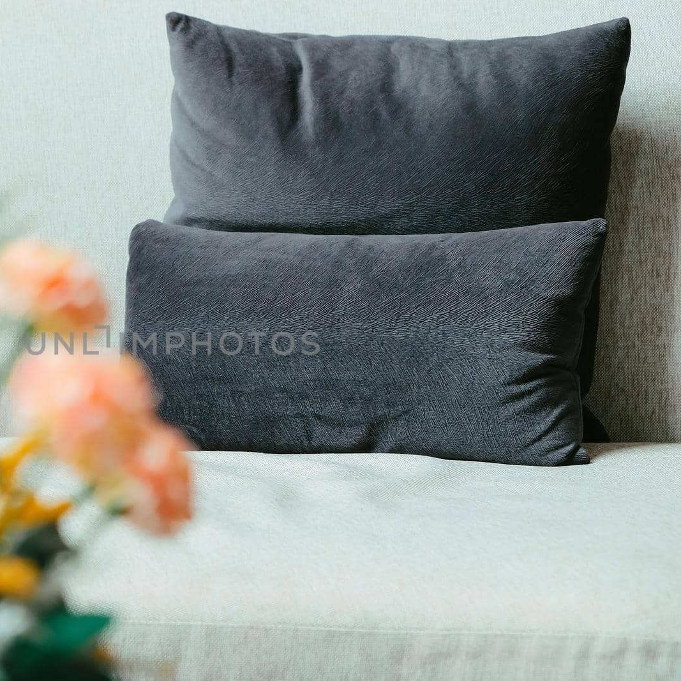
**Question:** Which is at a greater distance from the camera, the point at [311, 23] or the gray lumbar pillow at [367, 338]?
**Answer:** The point at [311, 23].

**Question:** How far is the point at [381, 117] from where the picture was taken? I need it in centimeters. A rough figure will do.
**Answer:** Approximately 156 centimeters.

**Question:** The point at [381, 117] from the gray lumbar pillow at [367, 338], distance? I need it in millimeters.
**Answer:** Approximately 303 millimeters.

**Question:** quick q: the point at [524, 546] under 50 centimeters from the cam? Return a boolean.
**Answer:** False

